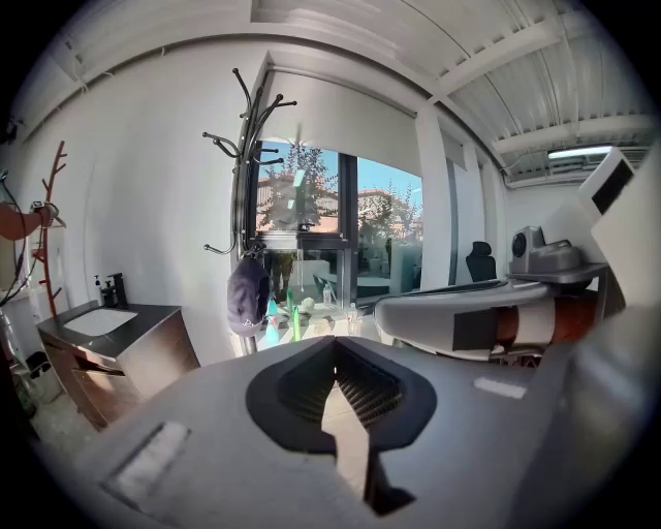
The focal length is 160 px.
Question: How far from the camera would you say the spot at pixel x=459, y=192 is?
Answer: Depth: 66.9 inches.

Question: From where the camera sits, does the spot at pixel x=201, y=162 lie nearer than the spot at pixel x=341, y=371? Write 1 for yes and 0 for no.
Answer: 0

Question: Please determine whether the spot at pixel x=405, y=336 is closer to the camera than the spot at pixel x=197, y=342. Write 1 for yes and 0 for no.
Answer: 1

Question: How far does the spot at pixel x=415, y=243 lie from the point of view of this shot?
Answer: It's 57.9 inches away.

Question: Depth to the spot at pixel x=398, y=287, please.
Answer: About 58.8 inches.

Question: Please determine how far apart the spot at pixel x=341, y=371 and the spot at pixel x=201, y=162 are.
Answer: Roughly 39.5 inches.

Question: I want to know how far the spot at pixel x=398, y=287 is from the spot at pixel x=459, y=192.
Answer: Looks like 64.9 inches.

Question: Measure the straight-line distance from the spot at pixel x=405, y=336 to the spot at pixel x=197, y=342.
Answer: It's about 39.6 inches.

